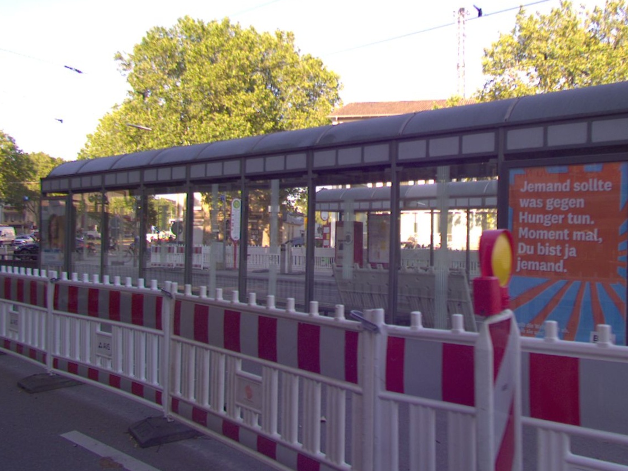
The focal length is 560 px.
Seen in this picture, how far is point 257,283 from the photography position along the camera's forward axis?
20.3m

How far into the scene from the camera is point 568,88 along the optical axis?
18.4ft

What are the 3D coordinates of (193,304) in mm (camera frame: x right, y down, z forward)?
(-1929, 1091, 9488)

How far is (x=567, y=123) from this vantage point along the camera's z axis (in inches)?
199

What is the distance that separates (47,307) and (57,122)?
17.4 m

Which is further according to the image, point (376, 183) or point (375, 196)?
point (375, 196)

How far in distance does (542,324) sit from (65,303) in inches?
317

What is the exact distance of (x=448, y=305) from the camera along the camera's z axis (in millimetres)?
6068

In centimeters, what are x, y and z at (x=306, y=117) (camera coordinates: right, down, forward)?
(-69, -1287, 6278)

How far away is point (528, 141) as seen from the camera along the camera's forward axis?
5335 mm

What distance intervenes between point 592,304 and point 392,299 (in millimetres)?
2738

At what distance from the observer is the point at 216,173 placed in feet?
29.1

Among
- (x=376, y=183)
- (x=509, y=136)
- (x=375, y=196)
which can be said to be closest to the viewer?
(x=509, y=136)

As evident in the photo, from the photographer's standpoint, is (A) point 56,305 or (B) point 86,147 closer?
(A) point 56,305

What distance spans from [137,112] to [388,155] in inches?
2029

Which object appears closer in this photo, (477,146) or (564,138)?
(564,138)

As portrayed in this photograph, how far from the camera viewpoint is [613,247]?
4.77 meters

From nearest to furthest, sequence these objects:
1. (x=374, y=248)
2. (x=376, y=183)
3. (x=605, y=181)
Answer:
(x=605, y=181) < (x=376, y=183) < (x=374, y=248)

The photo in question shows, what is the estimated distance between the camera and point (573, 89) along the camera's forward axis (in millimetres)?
5463

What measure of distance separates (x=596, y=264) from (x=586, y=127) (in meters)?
1.26

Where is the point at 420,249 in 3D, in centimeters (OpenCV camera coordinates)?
(357, 46, 1841)

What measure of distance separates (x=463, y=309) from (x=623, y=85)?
112 inches

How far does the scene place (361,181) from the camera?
29.6ft
